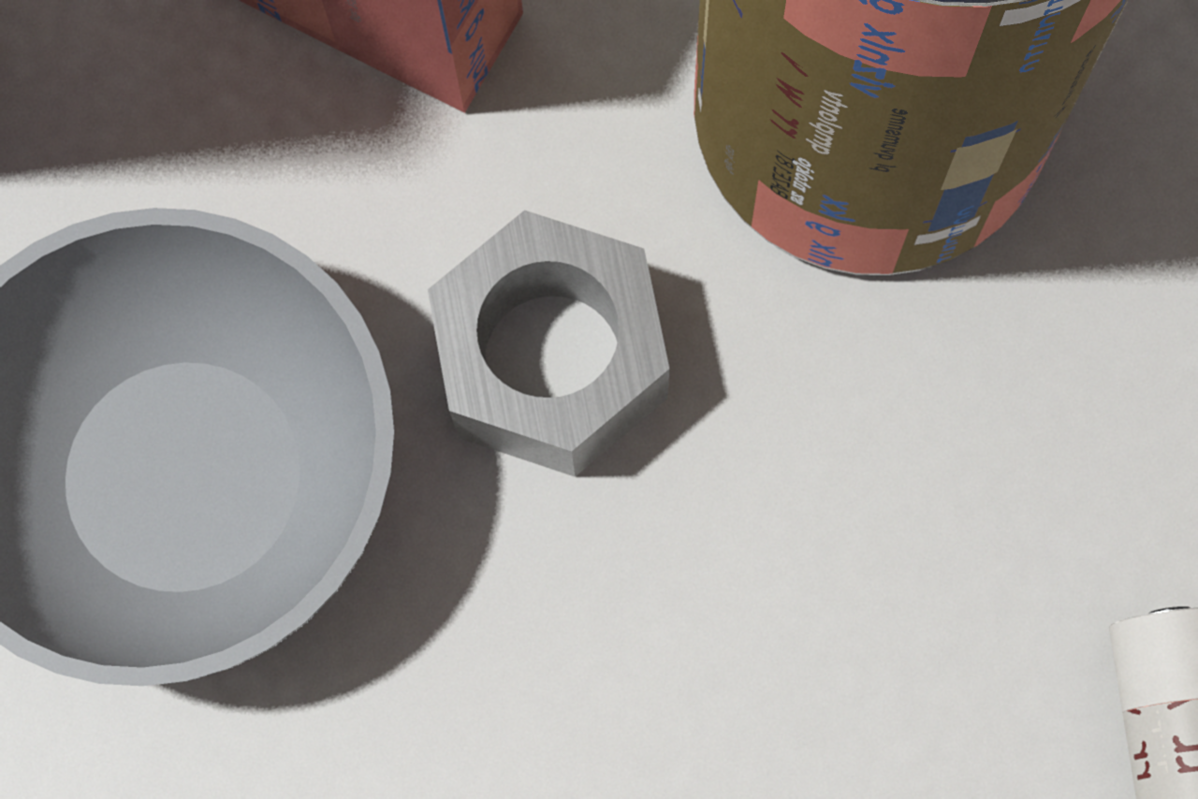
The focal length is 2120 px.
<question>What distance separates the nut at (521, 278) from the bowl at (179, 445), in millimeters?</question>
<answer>about 68 millimeters</answer>
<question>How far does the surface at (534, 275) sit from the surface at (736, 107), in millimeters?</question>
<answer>about 52 millimeters</answer>
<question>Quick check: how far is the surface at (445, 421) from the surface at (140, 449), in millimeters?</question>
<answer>about 55 millimeters</answer>
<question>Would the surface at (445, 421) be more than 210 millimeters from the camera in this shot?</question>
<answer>yes</answer>
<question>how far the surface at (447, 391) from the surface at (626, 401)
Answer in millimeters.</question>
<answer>about 31 millimeters</answer>
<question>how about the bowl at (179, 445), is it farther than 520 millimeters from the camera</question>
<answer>no</answer>
